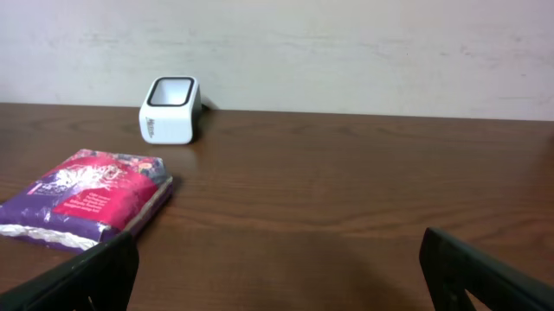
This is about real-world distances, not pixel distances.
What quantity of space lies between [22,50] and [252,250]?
0.662 m

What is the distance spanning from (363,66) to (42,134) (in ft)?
2.033

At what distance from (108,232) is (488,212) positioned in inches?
16.82

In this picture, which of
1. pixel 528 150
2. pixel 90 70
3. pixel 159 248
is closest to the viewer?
pixel 159 248

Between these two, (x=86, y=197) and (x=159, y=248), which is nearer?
(x=86, y=197)

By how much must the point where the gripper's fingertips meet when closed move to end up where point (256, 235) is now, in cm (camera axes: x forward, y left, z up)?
(21.8, 2.0, -5.5)

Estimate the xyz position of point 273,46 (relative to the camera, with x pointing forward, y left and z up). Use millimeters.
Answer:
(541, 1, 209)

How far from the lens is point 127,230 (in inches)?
11.01

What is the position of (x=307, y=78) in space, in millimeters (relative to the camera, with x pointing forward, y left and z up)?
(569, -67, 154)

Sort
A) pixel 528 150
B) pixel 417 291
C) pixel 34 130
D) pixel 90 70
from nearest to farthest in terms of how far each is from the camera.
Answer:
pixel 417 291, pixel 528 150, pixel 34 130, pixel 90 70

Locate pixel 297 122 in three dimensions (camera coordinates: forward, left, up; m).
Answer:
(0.561, -0.046, 0.064)

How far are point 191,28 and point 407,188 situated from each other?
1.546 ft

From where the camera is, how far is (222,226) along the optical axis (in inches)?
12.69

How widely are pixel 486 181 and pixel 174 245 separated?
0.429 metres

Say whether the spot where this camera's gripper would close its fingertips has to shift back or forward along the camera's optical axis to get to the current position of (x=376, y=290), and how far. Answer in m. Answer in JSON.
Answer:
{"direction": "forward", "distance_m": 0.161}

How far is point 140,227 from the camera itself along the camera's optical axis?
1.001 ft

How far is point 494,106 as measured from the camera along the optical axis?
57.2 centimetres

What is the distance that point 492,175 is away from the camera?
0.414m

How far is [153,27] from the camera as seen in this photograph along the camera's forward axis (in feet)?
1.767

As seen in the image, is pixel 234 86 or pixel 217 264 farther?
pixel 234 86

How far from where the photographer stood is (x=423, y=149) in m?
0.476

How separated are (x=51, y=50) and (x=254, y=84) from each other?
42.6 centimetres

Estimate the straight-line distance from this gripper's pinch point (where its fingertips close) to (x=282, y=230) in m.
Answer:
0.230

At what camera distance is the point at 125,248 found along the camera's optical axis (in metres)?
0.086

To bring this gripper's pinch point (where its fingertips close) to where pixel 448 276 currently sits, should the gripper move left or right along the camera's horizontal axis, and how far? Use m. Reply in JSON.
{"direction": "right", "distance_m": 0.053}

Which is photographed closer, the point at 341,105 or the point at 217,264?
the point at 217,264

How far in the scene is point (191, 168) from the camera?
1.394ft
